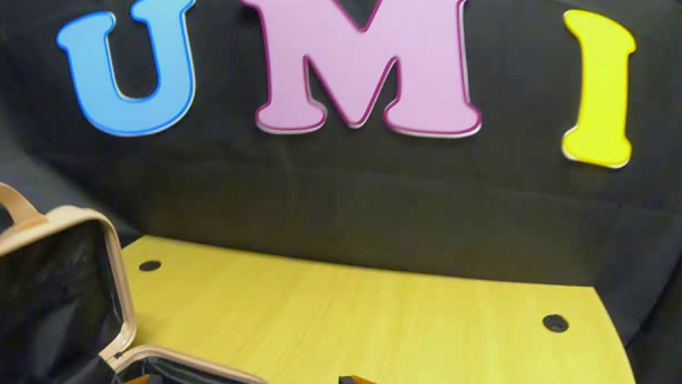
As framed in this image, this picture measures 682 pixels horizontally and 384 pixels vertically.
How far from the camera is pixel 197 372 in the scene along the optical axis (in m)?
0.347

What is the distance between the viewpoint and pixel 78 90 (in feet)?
1.889

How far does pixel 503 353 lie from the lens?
492 millimetres

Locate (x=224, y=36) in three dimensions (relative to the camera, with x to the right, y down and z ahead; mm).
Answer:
(-179, -311, 544)

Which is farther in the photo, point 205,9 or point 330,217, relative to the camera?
point 330,217

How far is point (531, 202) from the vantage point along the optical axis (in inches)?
23.76

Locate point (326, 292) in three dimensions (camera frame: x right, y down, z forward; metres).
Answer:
(-0.022, 0.213, 0.650)

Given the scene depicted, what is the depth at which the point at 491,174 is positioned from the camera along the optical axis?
23.34 inches

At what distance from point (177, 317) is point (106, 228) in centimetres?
28.5

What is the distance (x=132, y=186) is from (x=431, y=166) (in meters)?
0.623

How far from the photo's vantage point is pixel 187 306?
567mm

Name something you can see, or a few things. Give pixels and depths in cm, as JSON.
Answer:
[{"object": "pale wooden table", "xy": [418, 342], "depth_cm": 52.9}, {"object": "black cloth wall", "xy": [307, 207], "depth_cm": 68.3}]

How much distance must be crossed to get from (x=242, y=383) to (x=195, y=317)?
0.807 feet

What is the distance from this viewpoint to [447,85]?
0.537 meters

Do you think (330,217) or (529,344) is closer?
(529,344)

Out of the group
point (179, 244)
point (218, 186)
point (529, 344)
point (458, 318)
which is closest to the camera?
point (529, 344)

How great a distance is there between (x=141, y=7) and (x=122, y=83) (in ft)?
0.591

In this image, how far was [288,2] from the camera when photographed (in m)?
0.511
